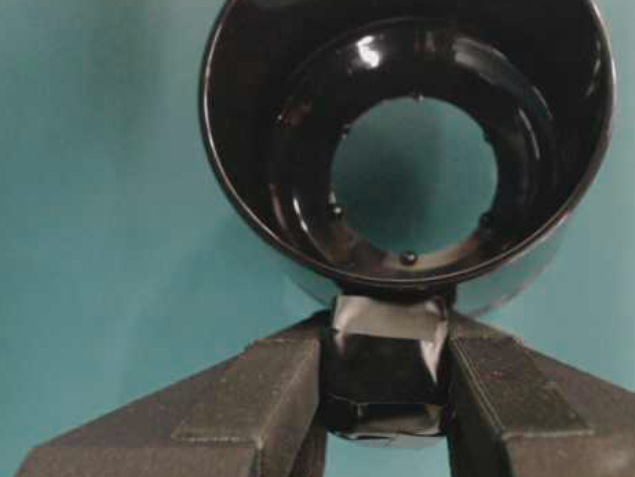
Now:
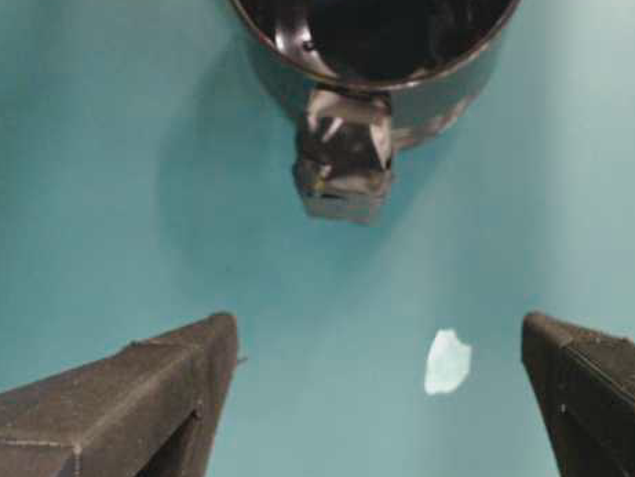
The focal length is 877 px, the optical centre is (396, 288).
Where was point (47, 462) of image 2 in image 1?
on the gripper
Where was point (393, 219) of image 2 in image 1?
hidden
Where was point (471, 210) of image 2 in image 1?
hidden
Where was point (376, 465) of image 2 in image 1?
out of view
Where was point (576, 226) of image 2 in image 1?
out of view
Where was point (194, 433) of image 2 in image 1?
on the gripper
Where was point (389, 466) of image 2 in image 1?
out of view
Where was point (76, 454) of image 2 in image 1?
on the gripper
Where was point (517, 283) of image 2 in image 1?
out of view
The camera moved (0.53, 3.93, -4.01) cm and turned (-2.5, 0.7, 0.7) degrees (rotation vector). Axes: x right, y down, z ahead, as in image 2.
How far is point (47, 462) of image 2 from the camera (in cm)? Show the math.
Same point in image 1: it moves with the camera, so can't triangulate
Depth ≈ 9.1 cm
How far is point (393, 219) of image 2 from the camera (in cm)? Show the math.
Same point in image 1: hidden, so can't triangulate
Depth ≈ 25.8 cm
